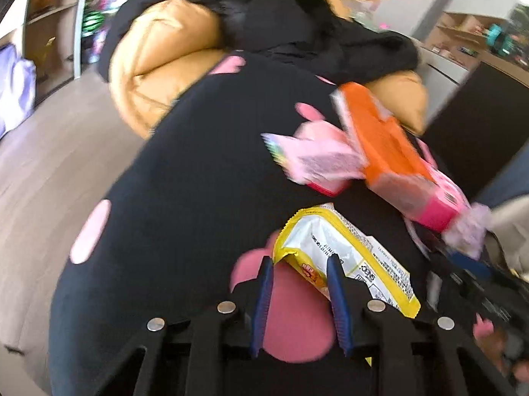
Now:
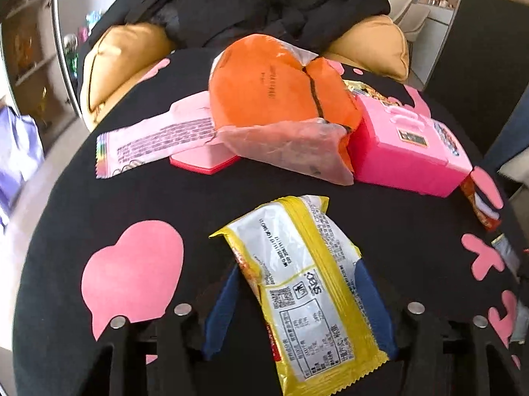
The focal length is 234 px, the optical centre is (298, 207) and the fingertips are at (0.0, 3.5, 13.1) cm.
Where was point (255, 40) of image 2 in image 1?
[356, 88]
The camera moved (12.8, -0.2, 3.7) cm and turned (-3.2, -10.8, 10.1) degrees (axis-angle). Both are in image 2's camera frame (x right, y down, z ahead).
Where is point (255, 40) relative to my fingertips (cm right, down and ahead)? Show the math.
In image 1: (356, 88)
Lens distortion: too large to triangulate
Depth by eye ≈ 17.5 cm
Right of the camera ≈ -4.0 cm
Down from the camera ≈ -15.6 cm
Offset = (right, down, depth) − fingertips = (-4.0, -15.6, 17.5) − (0.0, 3.5, 13.1) = (-4.0, -19.1, 4.4) cm
Between the fingers? no
